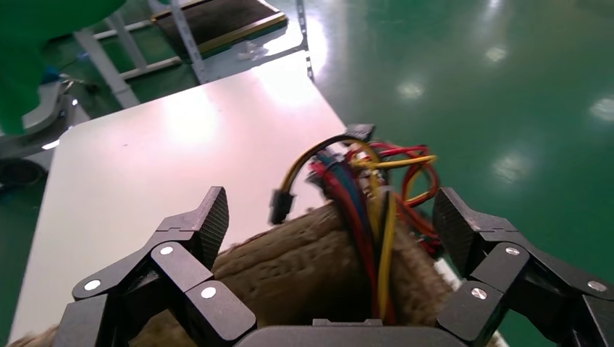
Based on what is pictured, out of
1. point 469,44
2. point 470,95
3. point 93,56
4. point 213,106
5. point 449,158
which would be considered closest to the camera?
point 213,106

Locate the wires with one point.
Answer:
(363, 188)

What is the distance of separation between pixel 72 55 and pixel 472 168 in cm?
291.0

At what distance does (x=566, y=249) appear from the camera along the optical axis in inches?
42.31

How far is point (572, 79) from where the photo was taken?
1601 mm

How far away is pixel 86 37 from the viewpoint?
103.2 centimetres

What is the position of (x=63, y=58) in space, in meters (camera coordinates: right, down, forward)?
(-1.911, -0.925, 2.429)

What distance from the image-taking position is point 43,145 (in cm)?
144.3

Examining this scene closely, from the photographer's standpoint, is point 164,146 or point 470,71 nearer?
point 164,146

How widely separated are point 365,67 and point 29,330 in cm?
181.5

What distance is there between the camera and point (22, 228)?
1400mm

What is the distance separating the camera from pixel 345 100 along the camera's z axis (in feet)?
5.562

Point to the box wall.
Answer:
(289, 253)

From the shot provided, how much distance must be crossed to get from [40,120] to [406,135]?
163.8cm

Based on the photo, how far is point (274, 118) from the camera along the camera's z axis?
681 millimetres

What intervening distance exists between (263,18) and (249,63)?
0.290 m

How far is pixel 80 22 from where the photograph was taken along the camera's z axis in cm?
92.8

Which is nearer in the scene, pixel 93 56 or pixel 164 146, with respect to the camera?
pixel 164 146

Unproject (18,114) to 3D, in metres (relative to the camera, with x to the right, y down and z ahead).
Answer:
(-0.942, -0.203, 1.014)
